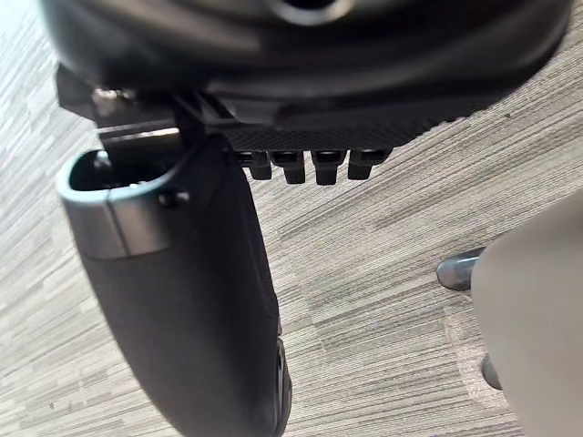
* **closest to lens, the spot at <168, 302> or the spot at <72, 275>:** The spot at <168, 302>
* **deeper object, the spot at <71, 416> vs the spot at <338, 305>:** The spot at <71, 416>
